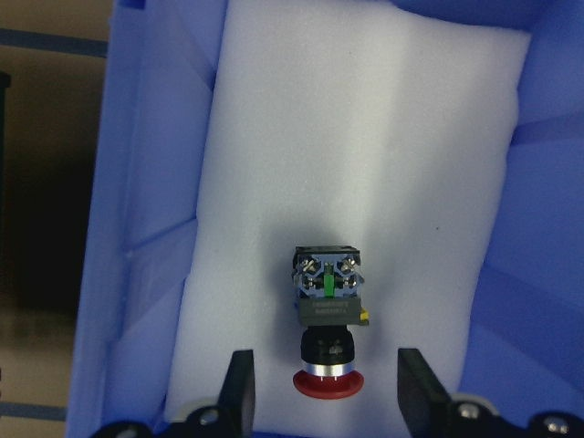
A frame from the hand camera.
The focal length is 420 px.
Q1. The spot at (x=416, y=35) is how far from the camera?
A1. approximately 24.1 centimeters

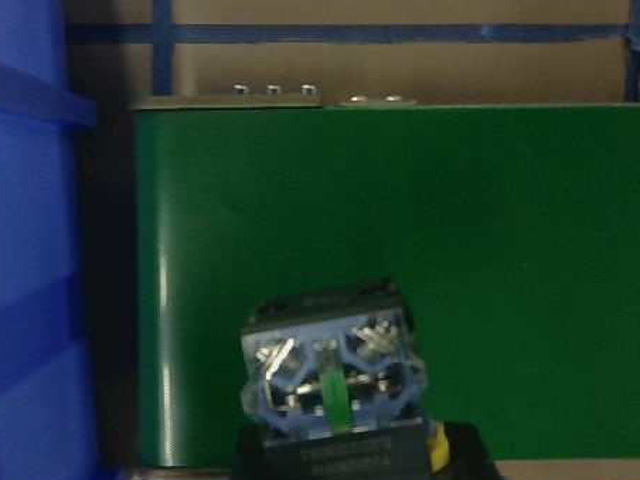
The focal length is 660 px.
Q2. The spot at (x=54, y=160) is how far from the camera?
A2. approximately 29.6 centimeters

